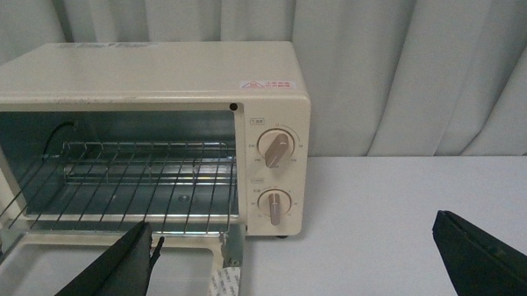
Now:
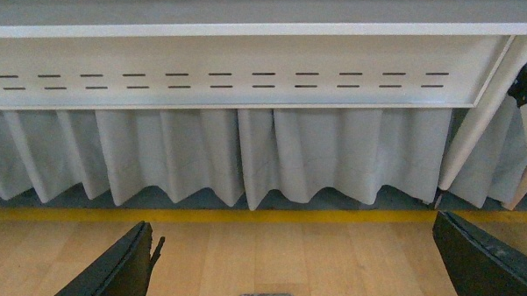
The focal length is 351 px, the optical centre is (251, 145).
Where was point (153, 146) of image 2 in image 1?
hidden
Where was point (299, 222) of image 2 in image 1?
hidden
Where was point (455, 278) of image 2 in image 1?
on the gripper
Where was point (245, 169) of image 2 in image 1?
hidden
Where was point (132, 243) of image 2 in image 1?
on the gripper
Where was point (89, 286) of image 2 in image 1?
on the gripper
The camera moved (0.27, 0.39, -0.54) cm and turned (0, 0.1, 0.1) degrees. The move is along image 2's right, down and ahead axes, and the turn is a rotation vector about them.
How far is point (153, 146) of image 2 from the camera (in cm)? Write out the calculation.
Same point in image 1: hidden, so can't triangulate
Depth ≈ 87.7 cm
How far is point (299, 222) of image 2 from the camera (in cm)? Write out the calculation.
Same point in image 1: hidden, so can't triangulate
Depth ≈ 91.6 cm
